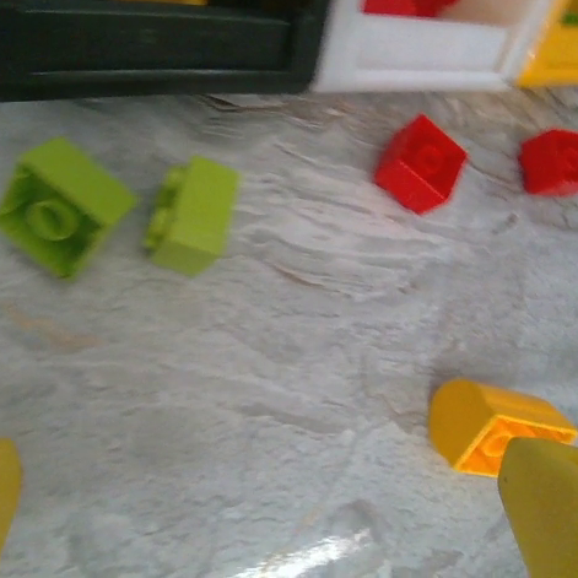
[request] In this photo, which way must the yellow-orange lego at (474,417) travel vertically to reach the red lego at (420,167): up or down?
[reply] Up
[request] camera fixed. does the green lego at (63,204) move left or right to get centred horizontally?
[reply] Right
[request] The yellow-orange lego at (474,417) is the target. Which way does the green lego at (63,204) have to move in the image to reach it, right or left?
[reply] Right
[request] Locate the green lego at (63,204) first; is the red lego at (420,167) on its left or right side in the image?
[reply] Right
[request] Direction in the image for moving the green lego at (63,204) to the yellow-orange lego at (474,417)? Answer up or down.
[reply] Down
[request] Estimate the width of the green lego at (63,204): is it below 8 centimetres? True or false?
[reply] True
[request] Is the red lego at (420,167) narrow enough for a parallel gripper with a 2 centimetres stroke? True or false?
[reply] False
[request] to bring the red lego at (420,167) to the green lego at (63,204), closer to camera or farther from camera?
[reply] Closer
